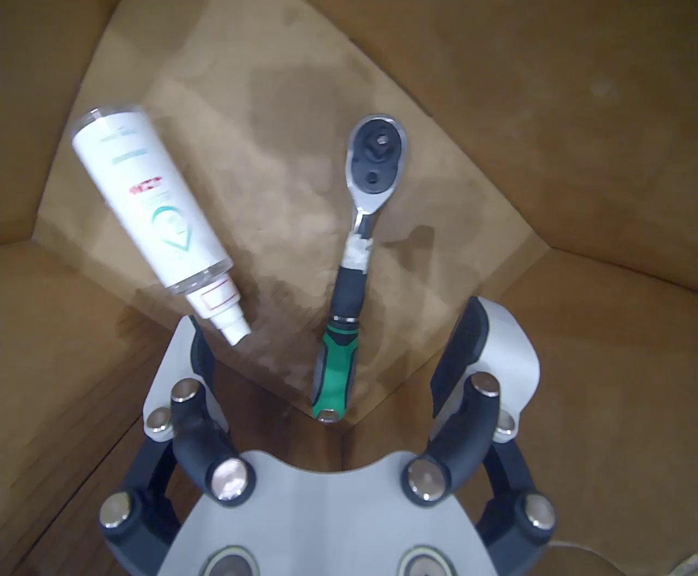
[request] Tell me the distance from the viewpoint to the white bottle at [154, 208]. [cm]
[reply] approx. 12.5 cm
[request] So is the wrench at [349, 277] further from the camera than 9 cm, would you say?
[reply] yes
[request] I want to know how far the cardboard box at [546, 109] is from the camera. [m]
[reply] approx. 0.074 m
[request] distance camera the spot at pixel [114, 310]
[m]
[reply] approx. 0.173 m
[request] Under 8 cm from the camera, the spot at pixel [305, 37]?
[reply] no
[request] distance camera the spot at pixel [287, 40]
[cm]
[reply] approx. 12.5 cm
